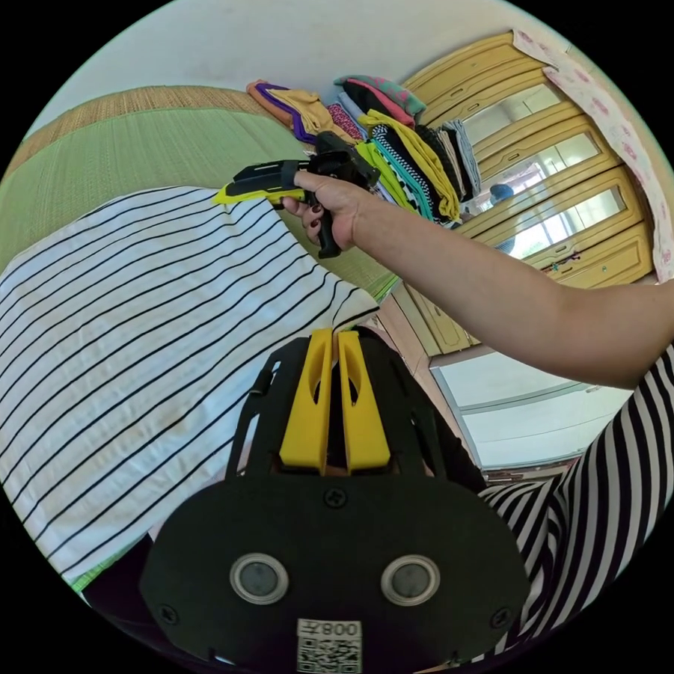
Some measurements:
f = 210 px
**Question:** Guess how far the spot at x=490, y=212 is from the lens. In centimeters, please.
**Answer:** Its depth is about 103.9 centimeters.

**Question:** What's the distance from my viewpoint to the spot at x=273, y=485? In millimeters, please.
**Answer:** 49 millimeters or so.

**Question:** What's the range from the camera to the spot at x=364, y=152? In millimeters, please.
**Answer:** 538 millimeters, roughly.

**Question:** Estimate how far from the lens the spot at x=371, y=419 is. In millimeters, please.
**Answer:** 74 millimeters, roughly.

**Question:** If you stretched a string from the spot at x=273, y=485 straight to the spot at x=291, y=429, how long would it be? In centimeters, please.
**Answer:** Roughly 2.4 centimeters in a straight line.

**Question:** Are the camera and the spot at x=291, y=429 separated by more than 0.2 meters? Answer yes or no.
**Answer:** No.

